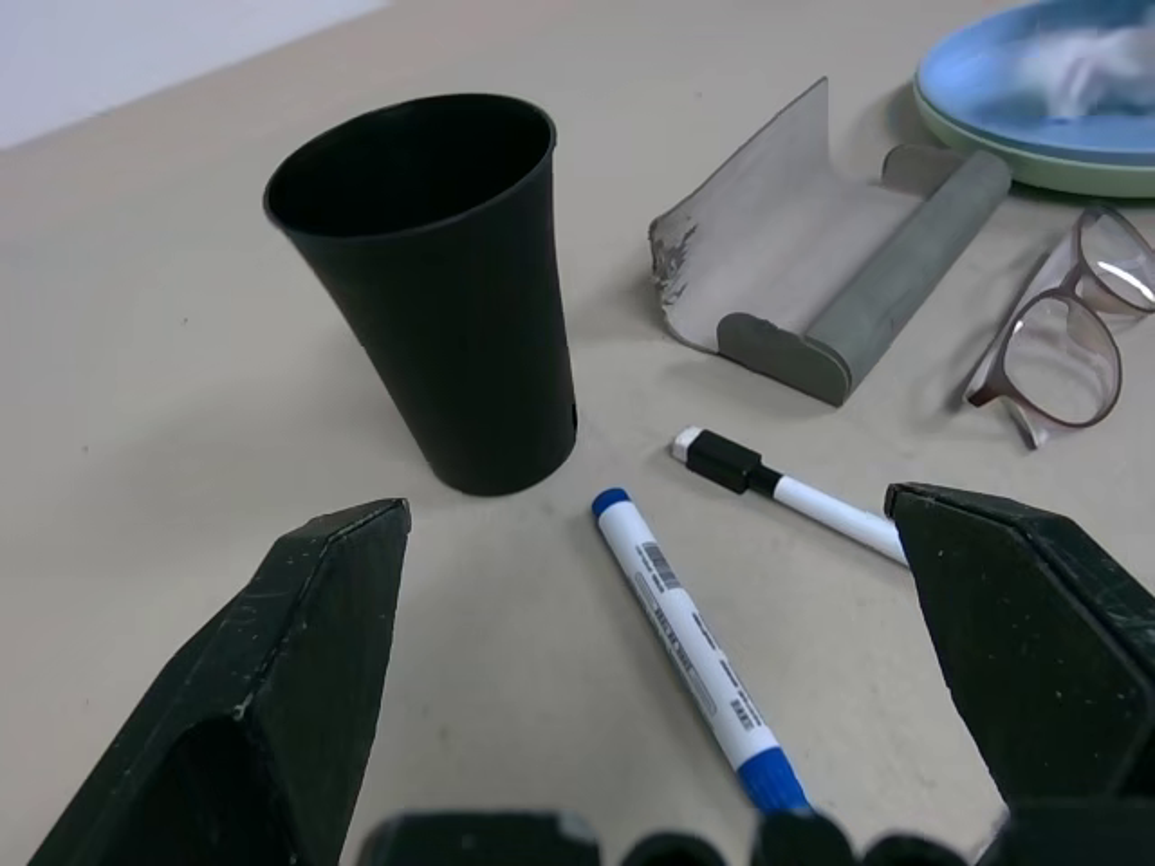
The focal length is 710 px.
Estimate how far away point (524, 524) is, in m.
0.23
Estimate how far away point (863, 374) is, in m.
0.25
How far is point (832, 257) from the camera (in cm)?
29.4
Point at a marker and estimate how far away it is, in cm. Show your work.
Location: (755, 756)
Endpoints: (676, 667), (716, 644)
Size in the image = sqrt((716 - 676)^2 + (667 - 644)^2) = 46 px
True size ≈ 1.2 cm
Depth = focal length * true size / size in the image = 710 * 1.2 / 46 = 18.5 cm
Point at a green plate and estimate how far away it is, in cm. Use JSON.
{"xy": [1085, 179], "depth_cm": 29.7}
